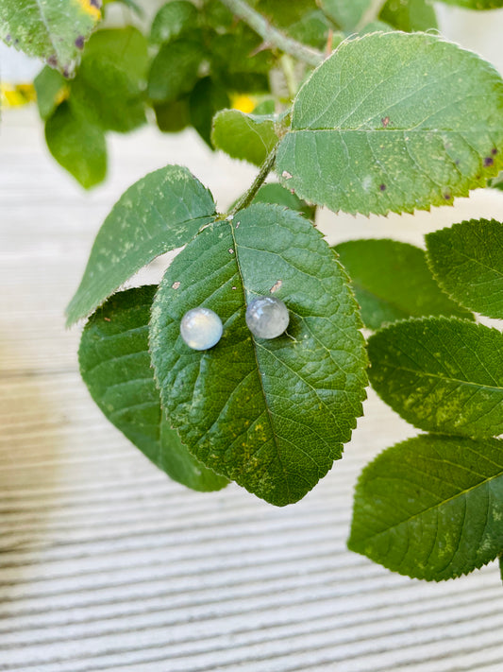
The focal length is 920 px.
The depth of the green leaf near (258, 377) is 15.1 cm.
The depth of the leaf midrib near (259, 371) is 15.1 cm.
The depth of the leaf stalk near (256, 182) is 16.5 cm.
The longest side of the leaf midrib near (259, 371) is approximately 4.7 cm.
